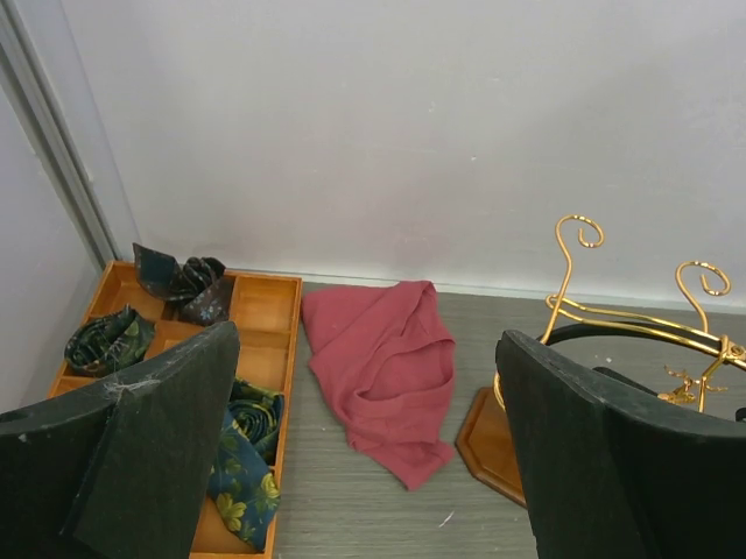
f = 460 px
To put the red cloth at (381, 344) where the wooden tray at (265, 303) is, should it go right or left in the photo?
Left
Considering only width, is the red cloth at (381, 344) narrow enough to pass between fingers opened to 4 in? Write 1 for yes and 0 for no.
0
